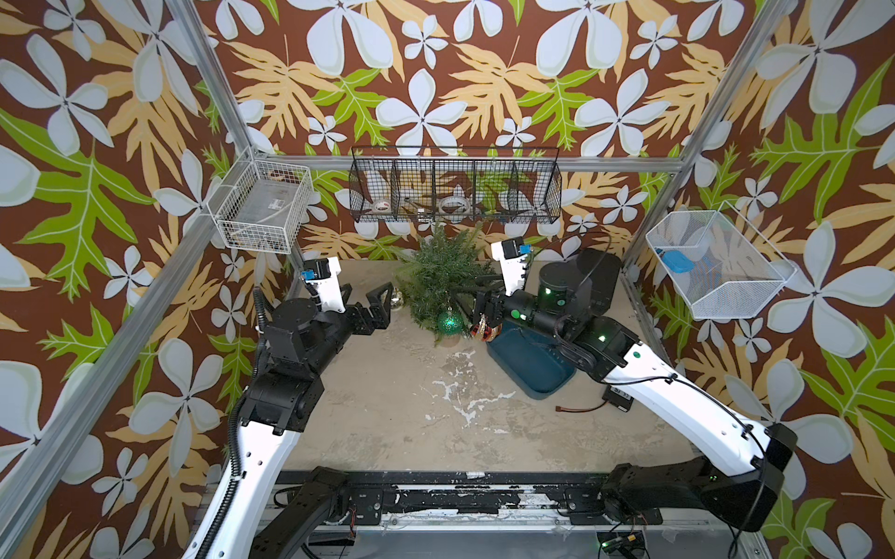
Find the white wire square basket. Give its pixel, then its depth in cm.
(263, 205), 87.5 cm
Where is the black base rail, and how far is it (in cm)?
(372, 498), 76.4 cm
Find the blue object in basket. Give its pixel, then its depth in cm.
(677, 261), 87.7 cm
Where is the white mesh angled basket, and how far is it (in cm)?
(735, 271), 79.5 cm
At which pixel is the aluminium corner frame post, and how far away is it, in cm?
(193, 30), 70.9 cm
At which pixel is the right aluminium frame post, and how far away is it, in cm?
(763, 30), 71.6 cm
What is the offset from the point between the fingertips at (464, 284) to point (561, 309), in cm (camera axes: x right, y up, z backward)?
13.2, -4.1, 15.3
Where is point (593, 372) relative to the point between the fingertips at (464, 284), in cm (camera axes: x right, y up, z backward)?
17.9, -13.2, 15.0
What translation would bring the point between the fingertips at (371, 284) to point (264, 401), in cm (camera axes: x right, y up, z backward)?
-9.5, -16.1, 20.1
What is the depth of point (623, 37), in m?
0.739
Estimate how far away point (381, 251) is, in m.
1.241
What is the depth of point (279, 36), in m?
0.736
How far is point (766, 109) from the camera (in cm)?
72.8
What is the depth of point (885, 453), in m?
0.514
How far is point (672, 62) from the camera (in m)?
0.778
